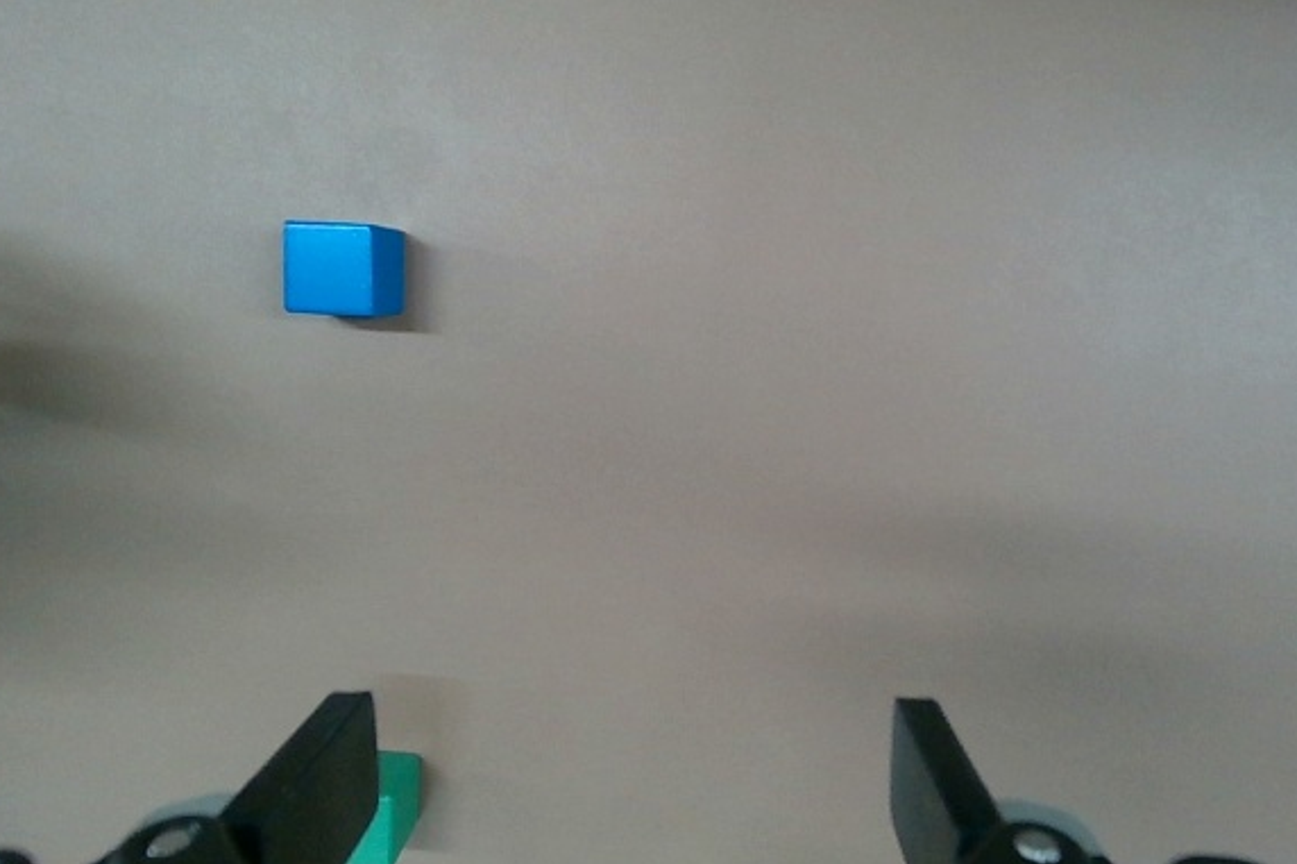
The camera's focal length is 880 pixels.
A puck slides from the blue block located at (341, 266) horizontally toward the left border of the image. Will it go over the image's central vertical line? no
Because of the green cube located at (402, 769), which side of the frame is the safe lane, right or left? right
